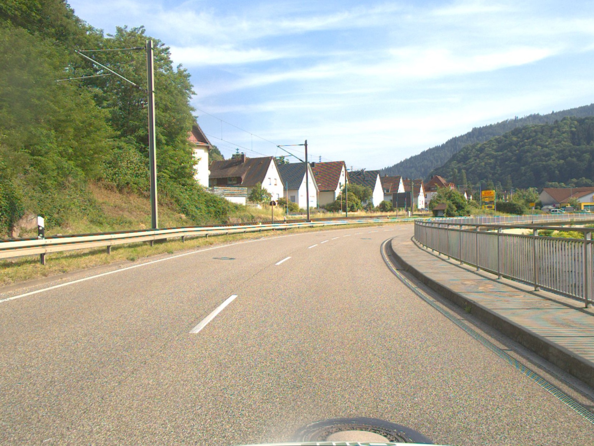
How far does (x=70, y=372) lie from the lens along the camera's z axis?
584cm

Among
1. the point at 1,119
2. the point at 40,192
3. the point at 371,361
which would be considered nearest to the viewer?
the point at 371,361

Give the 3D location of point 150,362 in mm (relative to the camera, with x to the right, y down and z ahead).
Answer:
(-1516, 1374, 6253)

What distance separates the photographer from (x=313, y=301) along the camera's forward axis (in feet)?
36.5

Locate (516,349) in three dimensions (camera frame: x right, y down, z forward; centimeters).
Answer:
(266, 146, 718)

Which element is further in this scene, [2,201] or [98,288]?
[2,201]

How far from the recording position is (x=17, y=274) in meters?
12.4

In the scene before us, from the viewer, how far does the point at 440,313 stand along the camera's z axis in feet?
32.7

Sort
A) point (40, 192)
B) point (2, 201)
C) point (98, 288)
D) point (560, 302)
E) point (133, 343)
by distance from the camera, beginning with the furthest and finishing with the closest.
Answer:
point (40, 192) → point (2, 201) → point (98, 288) → point (560, 302) → point (133, 343)

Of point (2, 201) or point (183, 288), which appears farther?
point (2, 201)

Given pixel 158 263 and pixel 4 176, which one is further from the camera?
pixel 4 176

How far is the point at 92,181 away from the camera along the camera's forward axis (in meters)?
42.4

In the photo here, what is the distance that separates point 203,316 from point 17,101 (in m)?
26.0

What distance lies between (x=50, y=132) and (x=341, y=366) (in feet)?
95.4

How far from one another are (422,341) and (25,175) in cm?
2706

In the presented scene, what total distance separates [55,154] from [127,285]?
74.2ft

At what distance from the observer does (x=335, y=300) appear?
1130cm

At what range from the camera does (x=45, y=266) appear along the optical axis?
1381 cm

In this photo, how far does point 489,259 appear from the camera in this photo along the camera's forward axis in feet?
48.2

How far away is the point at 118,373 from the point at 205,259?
14940mm

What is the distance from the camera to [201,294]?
38.8ft

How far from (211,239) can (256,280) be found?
49.5 feet

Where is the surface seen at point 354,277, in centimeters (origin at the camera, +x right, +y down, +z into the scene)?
(152, 137, 1584)
